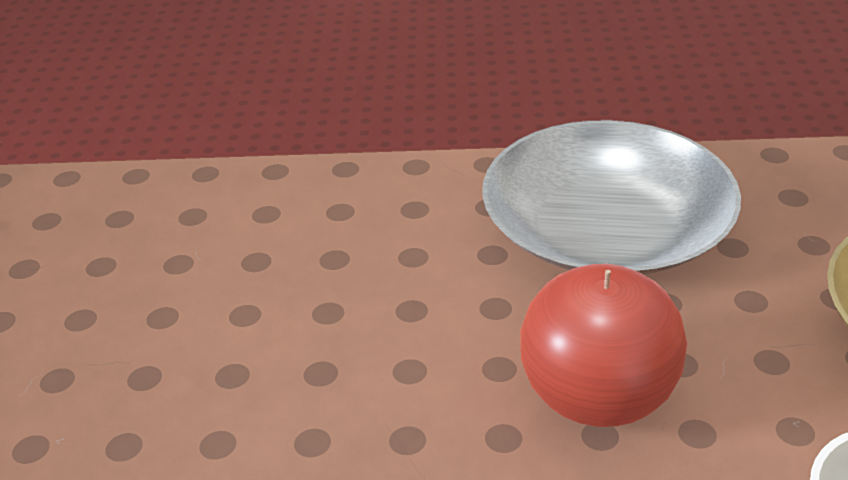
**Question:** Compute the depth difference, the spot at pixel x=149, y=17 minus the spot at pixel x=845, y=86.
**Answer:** 0.37 m

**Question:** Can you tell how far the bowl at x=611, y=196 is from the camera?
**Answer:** 0.70 m

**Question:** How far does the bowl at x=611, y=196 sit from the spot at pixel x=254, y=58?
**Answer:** 1.65 m

